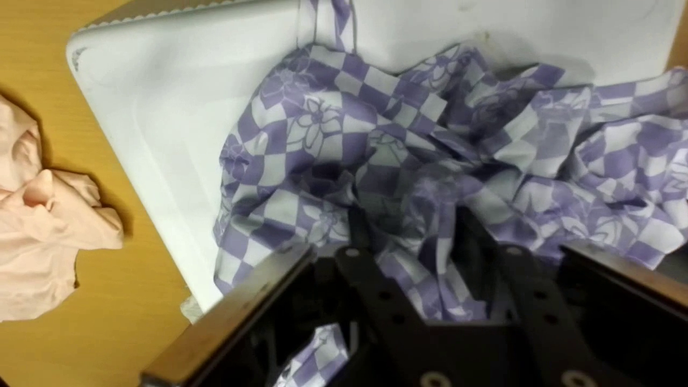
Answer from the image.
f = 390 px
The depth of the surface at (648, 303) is 10 cm.
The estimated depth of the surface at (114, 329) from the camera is 62 cm.
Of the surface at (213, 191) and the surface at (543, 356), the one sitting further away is the surface at (213, 191).
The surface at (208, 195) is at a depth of 23 cm.
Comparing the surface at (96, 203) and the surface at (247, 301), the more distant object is the surface at (96, 203).
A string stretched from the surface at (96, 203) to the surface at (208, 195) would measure 30 cm.
